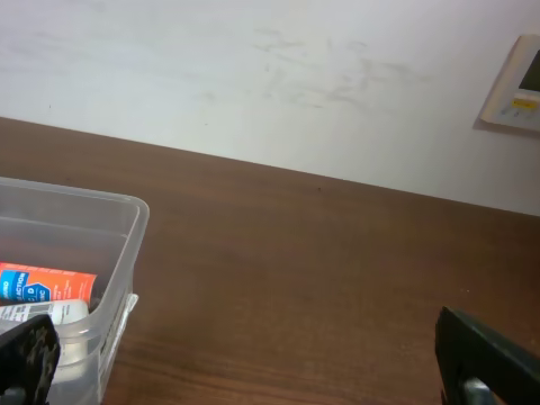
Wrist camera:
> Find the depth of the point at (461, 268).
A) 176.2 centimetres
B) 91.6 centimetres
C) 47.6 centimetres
C)
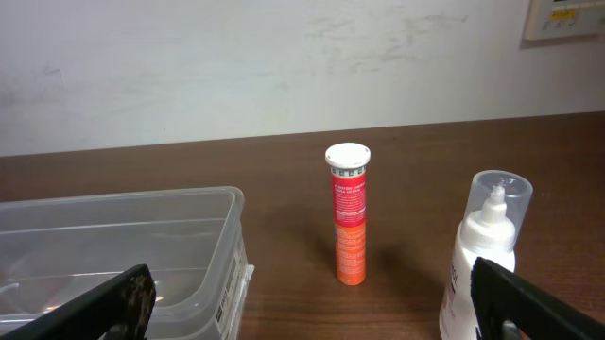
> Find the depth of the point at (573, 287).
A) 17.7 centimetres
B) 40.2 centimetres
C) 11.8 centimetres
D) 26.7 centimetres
D)
